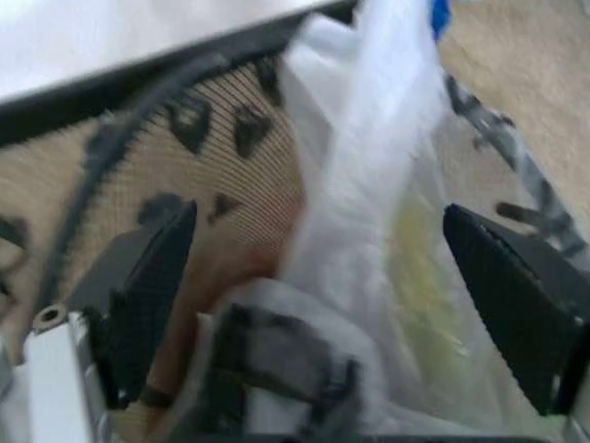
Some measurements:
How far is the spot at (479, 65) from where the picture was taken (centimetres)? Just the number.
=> 59.1
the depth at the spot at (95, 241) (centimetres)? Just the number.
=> 37.8
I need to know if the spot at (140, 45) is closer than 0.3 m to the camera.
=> No.
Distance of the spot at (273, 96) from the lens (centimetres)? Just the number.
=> 49.2
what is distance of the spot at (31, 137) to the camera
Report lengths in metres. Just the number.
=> 0.396
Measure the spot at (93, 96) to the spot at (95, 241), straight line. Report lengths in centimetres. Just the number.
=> 13.6
